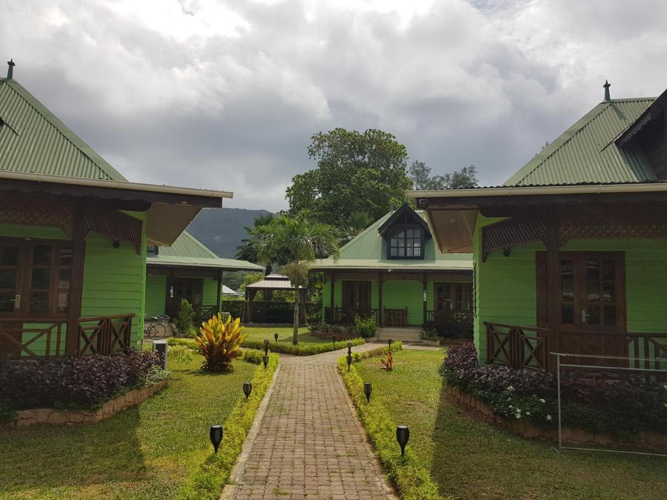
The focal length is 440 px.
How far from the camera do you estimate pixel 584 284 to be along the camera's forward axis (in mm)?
8008

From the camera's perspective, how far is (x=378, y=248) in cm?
2302

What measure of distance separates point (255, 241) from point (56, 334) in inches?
1049

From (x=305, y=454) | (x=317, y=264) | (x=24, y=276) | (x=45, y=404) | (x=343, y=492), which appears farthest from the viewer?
(x=317, y=264)

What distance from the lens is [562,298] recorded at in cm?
815

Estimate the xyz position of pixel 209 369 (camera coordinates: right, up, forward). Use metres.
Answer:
(-3.07, -2.97, 11.02)

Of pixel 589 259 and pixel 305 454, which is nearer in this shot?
pixel 305 454

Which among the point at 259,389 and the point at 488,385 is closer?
the point at 488,385

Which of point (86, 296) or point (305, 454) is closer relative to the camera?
point (305, 454)

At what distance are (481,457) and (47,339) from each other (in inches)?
261

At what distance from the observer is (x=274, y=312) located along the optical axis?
90.5ft

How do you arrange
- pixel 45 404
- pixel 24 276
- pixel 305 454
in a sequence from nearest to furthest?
pixel 305 454 → pixel 45 404 → pixel 24 276

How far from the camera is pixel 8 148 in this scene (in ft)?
25.6

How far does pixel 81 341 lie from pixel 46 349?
1157mm

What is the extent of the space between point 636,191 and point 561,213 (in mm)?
1008

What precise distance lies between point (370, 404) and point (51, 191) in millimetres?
5876

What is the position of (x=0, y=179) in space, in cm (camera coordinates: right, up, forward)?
(-455, 97, 607)

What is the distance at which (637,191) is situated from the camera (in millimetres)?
5906

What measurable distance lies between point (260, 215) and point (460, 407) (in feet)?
99.6

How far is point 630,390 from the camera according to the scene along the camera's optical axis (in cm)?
590

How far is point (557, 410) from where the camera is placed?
6012mm

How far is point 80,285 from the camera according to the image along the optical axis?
7.05m

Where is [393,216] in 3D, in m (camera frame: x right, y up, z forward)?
(3.01, 1.65, 22.16)
